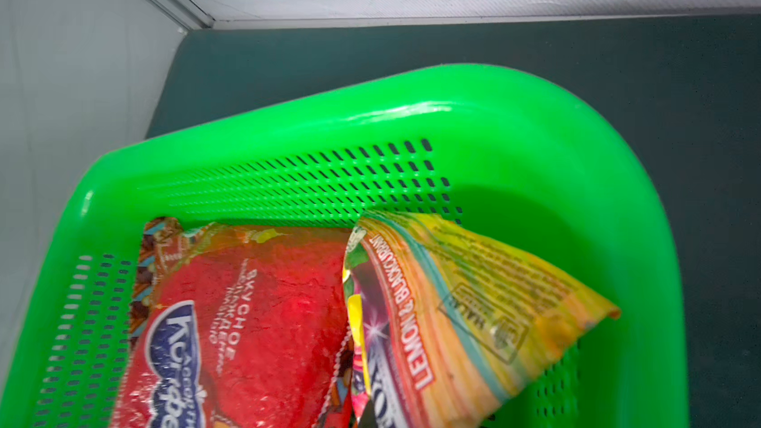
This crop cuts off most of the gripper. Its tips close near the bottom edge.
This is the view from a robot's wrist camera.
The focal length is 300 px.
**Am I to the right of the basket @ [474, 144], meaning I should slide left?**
no

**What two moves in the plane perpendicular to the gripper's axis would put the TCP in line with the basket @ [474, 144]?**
right 3.1 cm; up 7.1 cm

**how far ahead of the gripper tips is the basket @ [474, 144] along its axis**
5.0 cm

